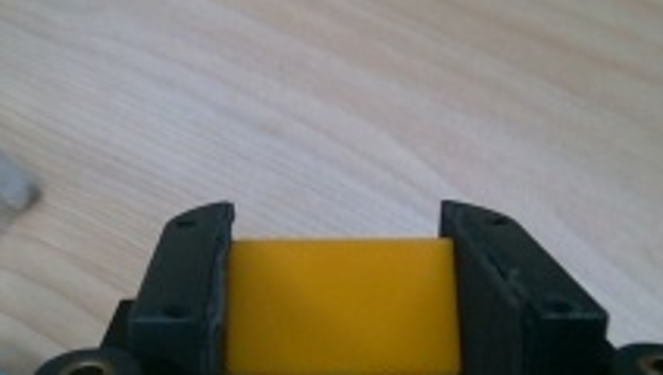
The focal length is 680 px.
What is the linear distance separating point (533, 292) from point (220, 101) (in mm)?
189

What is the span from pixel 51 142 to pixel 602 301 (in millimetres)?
196

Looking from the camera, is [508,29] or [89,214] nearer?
[89,214]

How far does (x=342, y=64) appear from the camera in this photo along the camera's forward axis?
259 mm

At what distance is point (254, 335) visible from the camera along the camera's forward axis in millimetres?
91

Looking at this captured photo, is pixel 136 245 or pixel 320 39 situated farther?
pixel 320 39

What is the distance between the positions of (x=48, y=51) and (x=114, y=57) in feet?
0.088

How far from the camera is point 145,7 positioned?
0.269 m

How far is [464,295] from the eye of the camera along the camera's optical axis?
3.68 inches

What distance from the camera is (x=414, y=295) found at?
0.096m

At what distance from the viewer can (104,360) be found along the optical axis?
70mm

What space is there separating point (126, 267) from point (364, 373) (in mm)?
149

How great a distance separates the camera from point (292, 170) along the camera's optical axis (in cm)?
23.9

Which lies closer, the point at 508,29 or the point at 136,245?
the point at 136,245

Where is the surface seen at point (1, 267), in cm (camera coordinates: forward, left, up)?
(22.0, 11.2, -2.7)

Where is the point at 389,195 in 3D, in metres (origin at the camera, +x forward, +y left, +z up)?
(0.236, -0.019, -0.003)

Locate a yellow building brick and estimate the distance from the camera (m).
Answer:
(339,320), 0.093 m

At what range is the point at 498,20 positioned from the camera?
0.884ft
